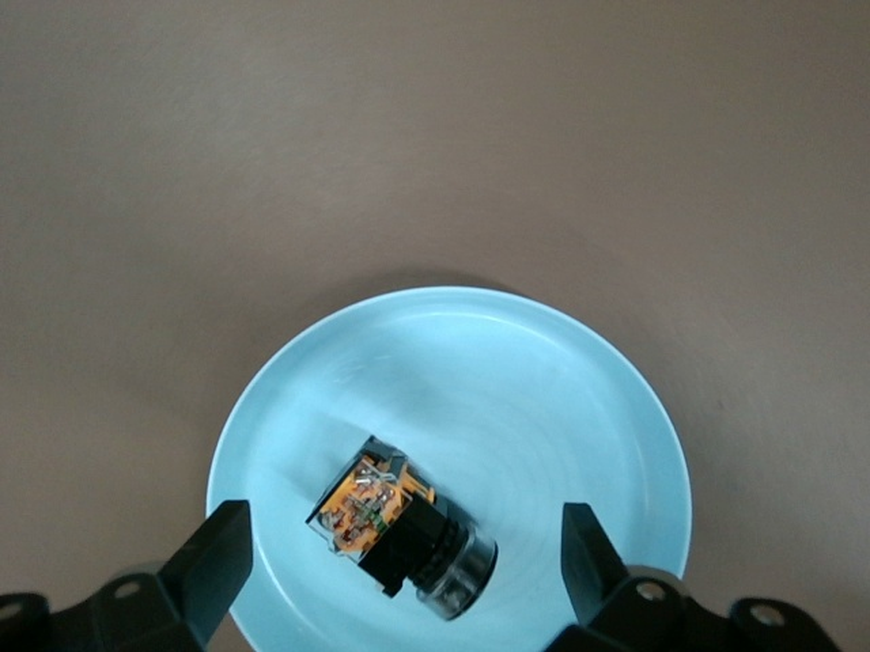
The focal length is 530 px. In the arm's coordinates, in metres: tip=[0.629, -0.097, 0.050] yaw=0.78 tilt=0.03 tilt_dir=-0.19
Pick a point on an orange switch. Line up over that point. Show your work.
Orange switch: pixel (400, 529)
Where the gripper would land: (410, 489)
Offset right in the picture ≈ -0.004 m
Offset up in the picture ≈ -0.013 m
Picture right, in the arm's axes = (cos(yaw), sin(yaw)) = (cos(0.78), sin(0.78)) = (0.711, 0.703)
Picture up, in the arm's axes = (-sin(yaw), cos(yaw)) = (-0.703, 0.711)
Move = offset right * picture right + offset up * picture up = -0.004 * (0.711, 0.703) + (-0.013) * (-0.703, 0.711) = (0.006, -0.012) m
Goal = tip + move = (0.629, -0.097) + (0.006, -0.012) = (0.635, -0.109) m
Distance to move = sqrt(0.006^2 + (-0.012)^2) = 0.013 m
Already lined up (within 0.02 m)? 0.013 < 0.02, so yes
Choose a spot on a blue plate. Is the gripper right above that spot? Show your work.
Blue plate: pixel (475, 367)
Where the gripper would land: (410, 489)
Offset right in the picture ≈ 0.027 m
Offset up in the picture ≈ 0.043 m
Picture right, in the arm's axes = (cos(yaw), sin(yaw)) = (cos(0.78), sin(0.78)) = (0.711, 0.703)
Picture up, in the arm's axes = (-sin(yaw), cos(yaw)) = (-0.703, 0.711)
Move = offset right * picture right + offset up * picture up = 0.027 * (0.711, 0.703) + 0.043 * (-0.703, 0.711) = (-0.011, 0.050) m
Goal = tip + move = (0.629, -0.097) + (-0.011, 0.050) = (0.618, -0.047) m
Distance to move = sqrt((-0.011)^2 + 0.050^2) = 0.051 m
Lined up (within 0.02 m)? 0.051 >= 0.02, so no
